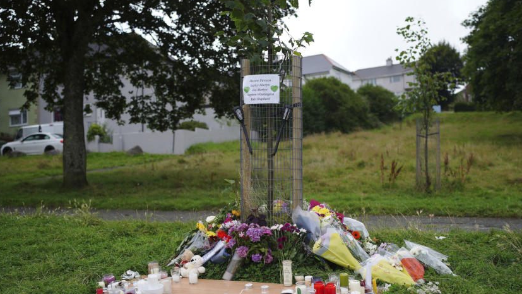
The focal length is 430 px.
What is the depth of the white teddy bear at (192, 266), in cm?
473.8
